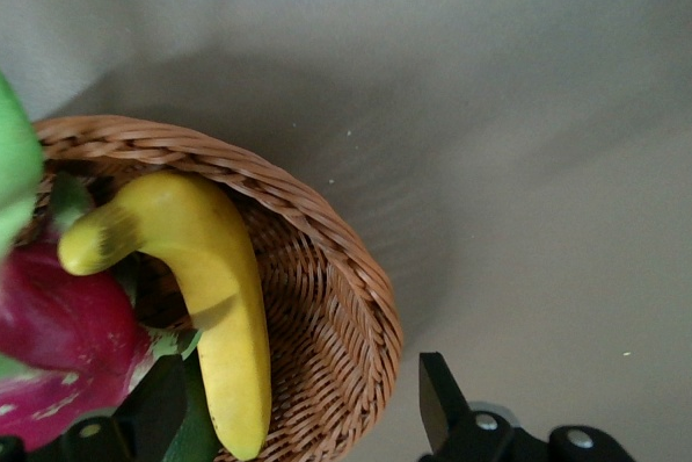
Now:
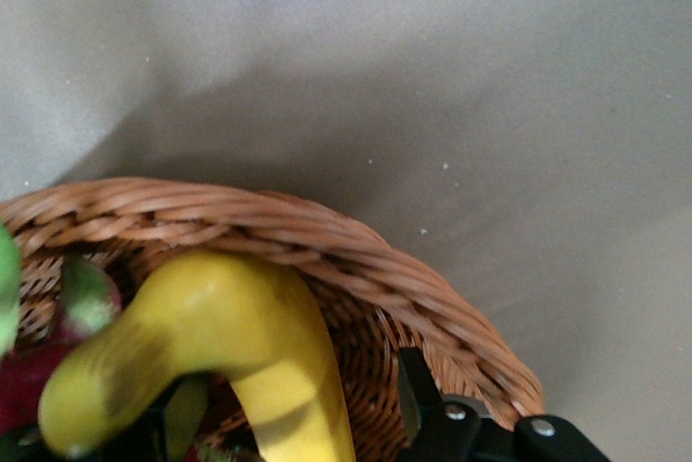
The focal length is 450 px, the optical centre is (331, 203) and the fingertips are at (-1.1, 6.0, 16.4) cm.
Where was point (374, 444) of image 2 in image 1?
[287, 347]
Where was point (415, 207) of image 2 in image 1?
[326, 162]
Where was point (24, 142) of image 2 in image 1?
[19, 84]
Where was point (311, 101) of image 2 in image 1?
[252, 75]
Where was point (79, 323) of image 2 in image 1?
[62, 227]
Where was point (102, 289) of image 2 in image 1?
[83, 201]
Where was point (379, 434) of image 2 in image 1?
[291, 341]
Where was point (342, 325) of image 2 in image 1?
[266, 249]
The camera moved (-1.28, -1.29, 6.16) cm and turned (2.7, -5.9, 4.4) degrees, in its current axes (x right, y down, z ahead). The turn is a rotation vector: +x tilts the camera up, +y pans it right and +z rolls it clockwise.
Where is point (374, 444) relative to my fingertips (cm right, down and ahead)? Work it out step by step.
Same point in image 1: (287, 347)
Lens distortion: small
With the camera's turn undone = (287, 347) rotated by (-2.7, 5.9, -4.4) degrees = (345, 371)
Shift in y = 371 − 444 = -73 px
Pixels from centre = 371 − 203 = 168 px
Depth = (focal length × move down − pixels from centre × move ahead) / shift = (450 × (-1.29) − 168 × 6.16) / (-73) = (-580.5 − 1034.88) / (-73) = -1615.38 / (-73) = 22.1 cm
Right of the camera = (x − centre x) × depth / focal length = (374 − 331) × 22.1 / 450 = 2.1 cm
Down from the camera = (y − centre y) × depth / focal length = (444 − 203) × 22.1 / 450 = 11.8 cm
From the fingertips = (right, down, depth) − fingertips = (2.1, 11.8, 22.1) − (-1.1, 6.0, 16.4) = (3.2, 5.8, 5.7) cm
Between the fingers? no
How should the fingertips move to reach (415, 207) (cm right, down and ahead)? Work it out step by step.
Same point in image 1: (326, 162)
Lens distortion: small
With the camera's turn undone = (326, 162) rotated by (-2.7, 5.9, -4.4) degrees = (370, 182)
Shift in x = 370 − 415 = -45 px
Pixels from centre = 370 − 331 = 39 px
Depth = (focal length × move right − pixels from centre × move ahead) / shift = (450 × (-1.28) − 39 × 6.16) / (-45) = (-576 − 240.24) / (-45) = -816.24 / (-45) = 18.1 cm
Right of the camera = (x − centre x) × depth / focal length = (415 − 331) × 18.1 / 450 = 3.4 cm
Down from the camera = (y − centre y) × depth / focal length = (207 − 203) × 18.1 / 450 = 0.2 cm
From the fingertips = (right, down, depth) − fingertips = (3.4, 0.2, 18.1) − (-1.1, 6.0, 16.4) = (4.5, -5.8, 1.7) cm
Between the fingers? no
